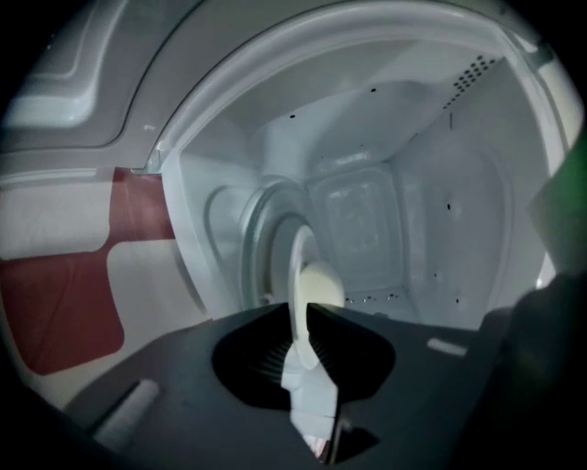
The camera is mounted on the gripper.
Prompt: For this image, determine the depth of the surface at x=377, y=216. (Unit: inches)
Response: Looks like 10.4in.

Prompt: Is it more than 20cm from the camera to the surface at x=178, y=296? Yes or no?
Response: no

